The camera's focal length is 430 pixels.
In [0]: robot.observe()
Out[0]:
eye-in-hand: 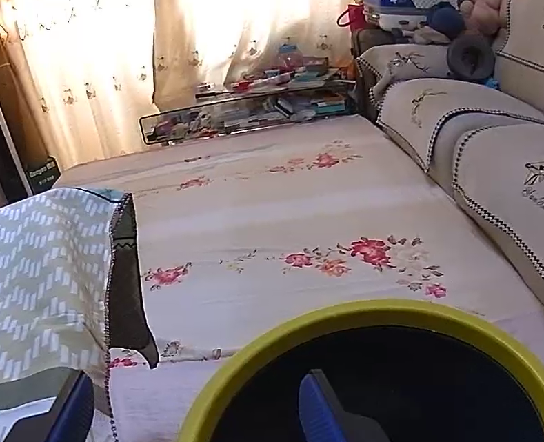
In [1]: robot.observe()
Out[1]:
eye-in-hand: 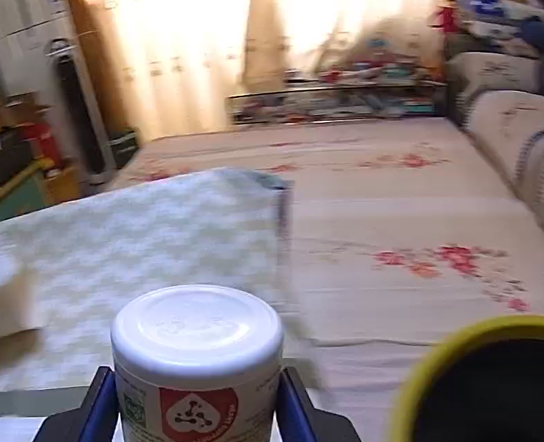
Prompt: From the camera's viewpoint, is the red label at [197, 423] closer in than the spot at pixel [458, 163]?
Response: yes

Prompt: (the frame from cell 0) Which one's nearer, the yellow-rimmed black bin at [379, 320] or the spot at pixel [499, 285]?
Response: the yellow-rimmed black bin at [379, 320]

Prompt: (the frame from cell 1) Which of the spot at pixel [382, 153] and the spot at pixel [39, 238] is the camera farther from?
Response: the spot at pixel [382, 153]

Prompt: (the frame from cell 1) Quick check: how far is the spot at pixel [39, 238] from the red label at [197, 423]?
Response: around 0.359m

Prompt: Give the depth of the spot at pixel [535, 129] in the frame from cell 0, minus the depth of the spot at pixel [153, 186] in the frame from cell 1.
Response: 0.671m

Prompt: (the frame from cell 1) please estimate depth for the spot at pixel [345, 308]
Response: around 1.014m

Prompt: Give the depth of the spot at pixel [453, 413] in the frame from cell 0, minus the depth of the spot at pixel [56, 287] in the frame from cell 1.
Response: -0.052m

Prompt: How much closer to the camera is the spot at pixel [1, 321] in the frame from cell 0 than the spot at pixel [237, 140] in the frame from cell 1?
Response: 2.042m

